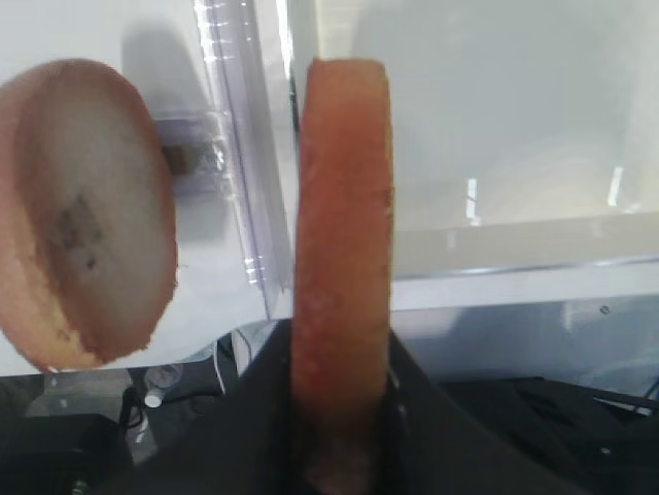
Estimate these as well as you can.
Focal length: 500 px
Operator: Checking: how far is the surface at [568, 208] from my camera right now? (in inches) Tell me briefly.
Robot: In camera coordinates, the surface at [568, 208] has a depth of 8.6 in.
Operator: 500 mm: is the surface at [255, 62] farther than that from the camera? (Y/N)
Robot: N.
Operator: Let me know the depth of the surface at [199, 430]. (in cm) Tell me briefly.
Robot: In camera coordinates, the surface at [199, 430] has a depth of 7.3 cm.
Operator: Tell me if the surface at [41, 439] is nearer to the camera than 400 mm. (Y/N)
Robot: Y.
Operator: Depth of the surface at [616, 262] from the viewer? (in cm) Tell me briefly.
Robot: The surface at [616, 262] lies at roughly 20.8 cm from the camera.
